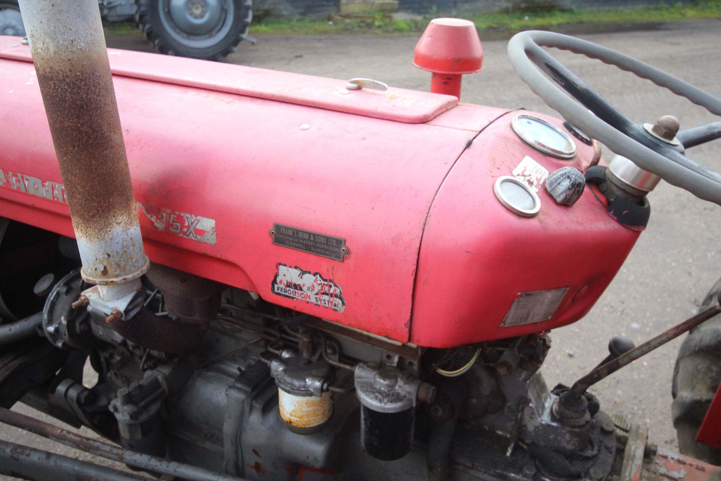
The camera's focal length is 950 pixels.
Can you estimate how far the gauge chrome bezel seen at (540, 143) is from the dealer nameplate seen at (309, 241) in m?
0.34 m
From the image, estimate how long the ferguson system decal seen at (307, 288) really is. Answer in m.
0.10 m
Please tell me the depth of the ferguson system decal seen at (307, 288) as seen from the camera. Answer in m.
1.24 m
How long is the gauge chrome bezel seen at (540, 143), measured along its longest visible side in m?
0.10 m
